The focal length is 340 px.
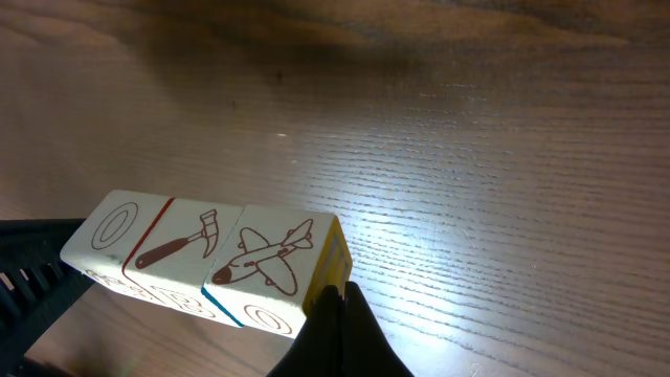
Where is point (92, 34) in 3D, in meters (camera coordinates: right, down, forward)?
(-0.170, -0.109, 0.239)

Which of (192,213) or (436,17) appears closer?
(192,213)

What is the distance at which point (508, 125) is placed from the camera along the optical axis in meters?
0.16

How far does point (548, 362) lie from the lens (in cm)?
18.8

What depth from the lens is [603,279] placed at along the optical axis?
0.17 metres

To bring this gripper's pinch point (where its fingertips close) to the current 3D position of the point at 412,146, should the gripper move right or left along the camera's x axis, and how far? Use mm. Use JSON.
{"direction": "right", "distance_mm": 43}

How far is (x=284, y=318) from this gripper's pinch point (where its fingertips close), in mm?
14

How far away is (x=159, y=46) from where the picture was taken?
221mm

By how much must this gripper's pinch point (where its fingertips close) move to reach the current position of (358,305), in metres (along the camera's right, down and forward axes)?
(0.006, -0.008, -0.018)

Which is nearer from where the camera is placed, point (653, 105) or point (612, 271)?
point (653, 105)

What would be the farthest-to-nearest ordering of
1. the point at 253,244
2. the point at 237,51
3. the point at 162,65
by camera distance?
the point at 162,65 → the point at 237,51 → the point at 253,244

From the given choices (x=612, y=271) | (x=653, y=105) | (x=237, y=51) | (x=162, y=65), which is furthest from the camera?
(x=162, y=65)

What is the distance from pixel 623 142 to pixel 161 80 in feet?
0.86

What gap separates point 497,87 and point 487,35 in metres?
0.02

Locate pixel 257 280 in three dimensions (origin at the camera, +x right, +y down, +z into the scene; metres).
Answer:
(-0.021, 0.026, 0.094)

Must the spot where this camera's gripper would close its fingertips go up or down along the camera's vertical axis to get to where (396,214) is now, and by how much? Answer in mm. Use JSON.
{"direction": "up", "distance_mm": 19}

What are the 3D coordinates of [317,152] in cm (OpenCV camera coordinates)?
(-0.8, -2.0, 20.1)

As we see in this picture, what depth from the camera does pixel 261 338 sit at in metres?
0.27

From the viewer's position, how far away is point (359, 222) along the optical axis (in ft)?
0.67

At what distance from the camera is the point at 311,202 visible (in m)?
0.21

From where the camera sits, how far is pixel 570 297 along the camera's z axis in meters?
0.17

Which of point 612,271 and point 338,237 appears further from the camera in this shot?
point 612,271

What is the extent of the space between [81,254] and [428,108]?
0.524 ft

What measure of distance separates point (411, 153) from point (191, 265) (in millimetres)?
124

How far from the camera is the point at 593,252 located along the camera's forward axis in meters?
0.16

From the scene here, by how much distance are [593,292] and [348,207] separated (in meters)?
0.13

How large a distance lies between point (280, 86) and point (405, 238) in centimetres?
11.5
